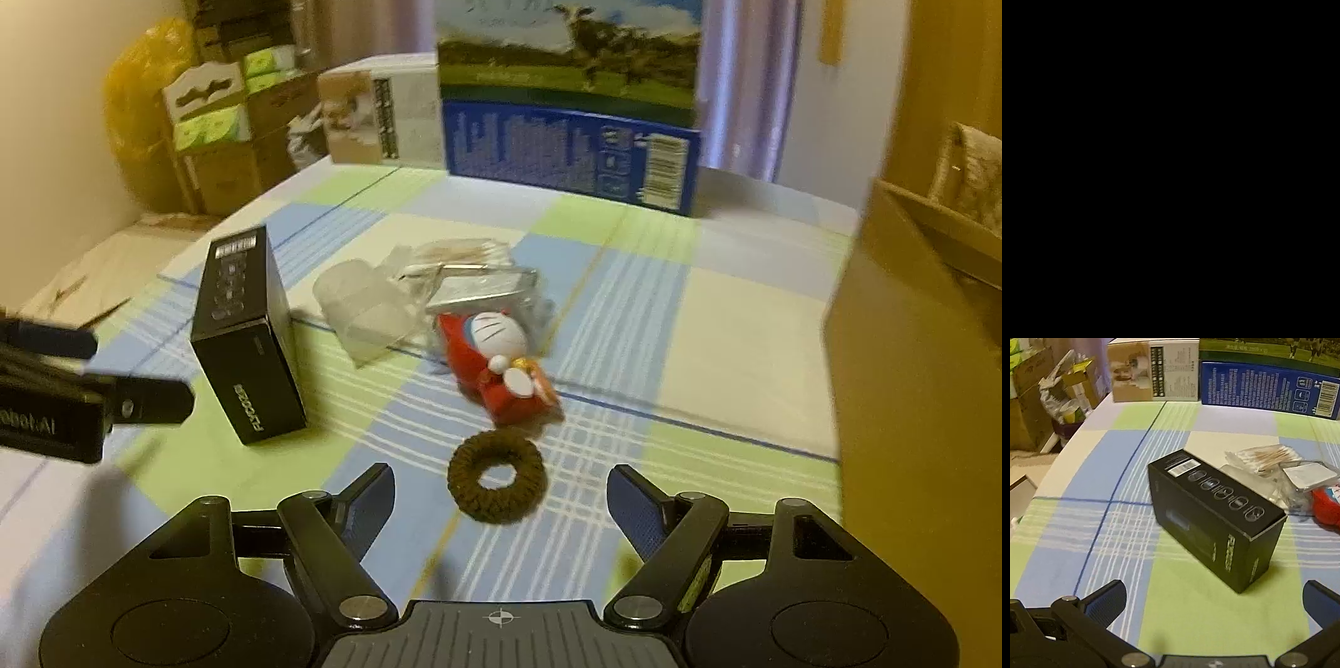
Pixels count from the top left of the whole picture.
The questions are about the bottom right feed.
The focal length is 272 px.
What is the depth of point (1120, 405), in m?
0.499
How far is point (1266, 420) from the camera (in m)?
0.468
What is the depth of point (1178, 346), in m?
0.423
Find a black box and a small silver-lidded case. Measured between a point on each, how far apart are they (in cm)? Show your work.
Black box: at (1215, 519), depth ≈ 20.4 cm
Small silver-lidded case: at (1313, 476), depth ≈ 30.8 cm
Gap across the image ≈ 12.8 cm
Depth gap = 30.8 - 20.4 = 10.4 cm
Straight-line distance = √(gap across the image² + depth gap²) = √(12.8² + 10.4²) = 16.5 cm
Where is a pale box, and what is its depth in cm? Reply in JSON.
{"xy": [1153, 370], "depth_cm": 45.9}
